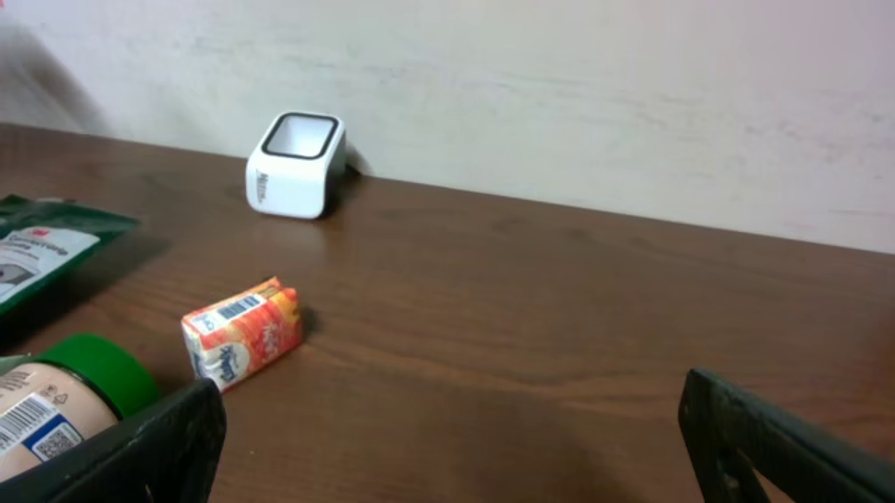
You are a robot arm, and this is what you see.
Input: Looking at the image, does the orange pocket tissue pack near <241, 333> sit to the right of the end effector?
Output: No.
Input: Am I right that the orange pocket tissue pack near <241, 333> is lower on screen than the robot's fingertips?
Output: No.
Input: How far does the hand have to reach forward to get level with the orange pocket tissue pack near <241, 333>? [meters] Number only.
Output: 0.16
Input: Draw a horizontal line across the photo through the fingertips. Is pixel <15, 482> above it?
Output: No.
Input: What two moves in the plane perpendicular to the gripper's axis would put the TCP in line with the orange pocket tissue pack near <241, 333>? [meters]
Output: left by 0.13 and down by 0.10
